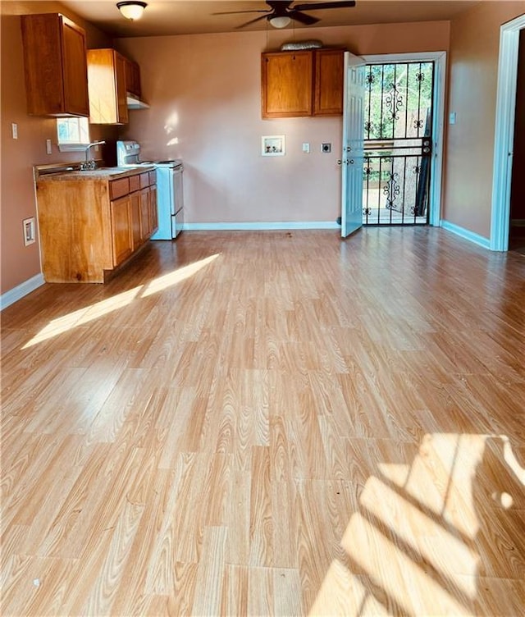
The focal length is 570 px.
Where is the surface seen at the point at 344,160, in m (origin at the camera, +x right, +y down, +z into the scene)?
(0.93, -1.67, 6.46)

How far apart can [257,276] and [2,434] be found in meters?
2.94

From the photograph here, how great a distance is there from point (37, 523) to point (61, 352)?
5.23 feet

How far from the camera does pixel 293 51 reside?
691cm

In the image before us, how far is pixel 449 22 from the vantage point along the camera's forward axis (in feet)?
22.6

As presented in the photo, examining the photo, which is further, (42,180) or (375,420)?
(42,180)

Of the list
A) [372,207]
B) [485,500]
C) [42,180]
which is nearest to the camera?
[485,500]

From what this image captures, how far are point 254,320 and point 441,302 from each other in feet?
4.49

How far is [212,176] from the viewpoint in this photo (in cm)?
754

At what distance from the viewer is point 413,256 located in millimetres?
5656

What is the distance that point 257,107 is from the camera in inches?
287

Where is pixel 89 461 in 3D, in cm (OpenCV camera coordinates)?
(-61, 54, 204)

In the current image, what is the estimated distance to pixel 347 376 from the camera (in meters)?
2.78

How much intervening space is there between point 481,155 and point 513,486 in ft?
16.4

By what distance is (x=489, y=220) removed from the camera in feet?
19.3

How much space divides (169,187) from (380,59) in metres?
3.04

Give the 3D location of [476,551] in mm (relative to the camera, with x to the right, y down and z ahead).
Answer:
(578, 658, 1546)

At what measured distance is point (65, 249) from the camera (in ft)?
15.6

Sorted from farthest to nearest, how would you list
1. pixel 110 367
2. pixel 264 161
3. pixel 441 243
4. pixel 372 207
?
pixel 372 207 > pixel 264 161 > pixel 441 243 > pixel 110 367

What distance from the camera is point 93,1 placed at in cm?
540

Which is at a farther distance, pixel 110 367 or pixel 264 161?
pixel 264 161

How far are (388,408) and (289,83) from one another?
18.4 ft

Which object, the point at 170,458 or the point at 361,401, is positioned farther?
the point at 361,401
